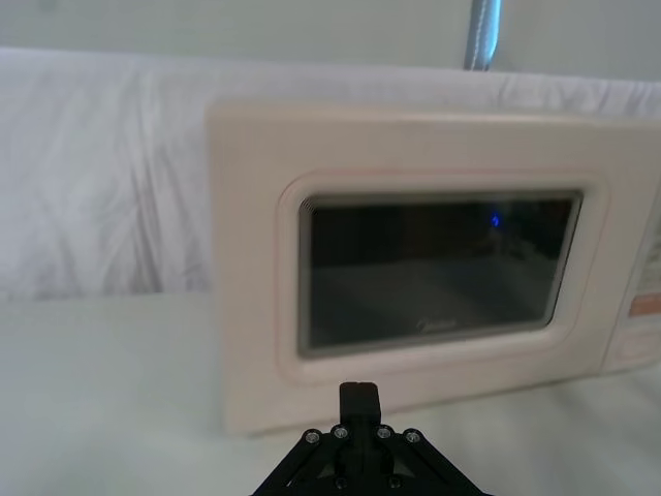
the spot at (559, 392) observed depth (millimeters):
388
farther of the spot at (188, 408) and the spot at (515, 190):
spot at (188, 408)
range to the spot at (23, 442) (millimeters):
325
camera range to the spot at (419, 332) (millimeters):
330
camera range to the spot at (436, 365) (millimeters):
339
range the spot at (436, 365) to the spot at (188, 408) (millimeters):
221
the spot at (559, 392) → the spot at (515, 190) length (millimeters):
217
the spot at (423, 413) camera range (millimeters):
358
